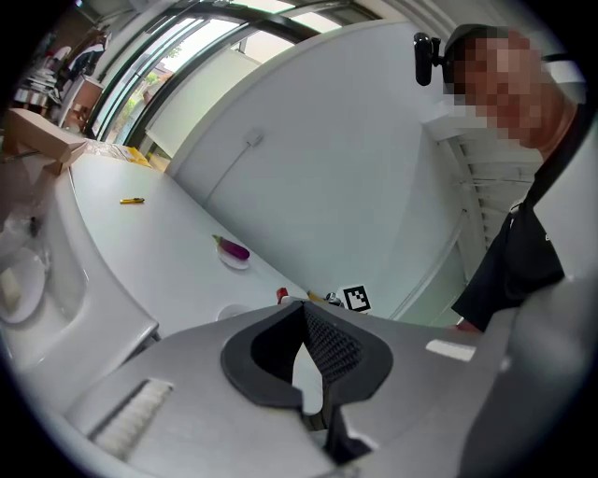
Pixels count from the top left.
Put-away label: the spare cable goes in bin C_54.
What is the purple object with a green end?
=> It is an eggplant, possibly a toy one.
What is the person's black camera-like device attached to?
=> The device is attached to the headwear on the person's head.
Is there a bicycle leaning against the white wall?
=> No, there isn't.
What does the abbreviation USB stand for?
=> Universal Serial Bus
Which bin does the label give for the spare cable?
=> The spare cable goes in bin C_54.
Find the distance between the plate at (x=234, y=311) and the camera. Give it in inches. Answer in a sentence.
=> That's 12.3 inches.
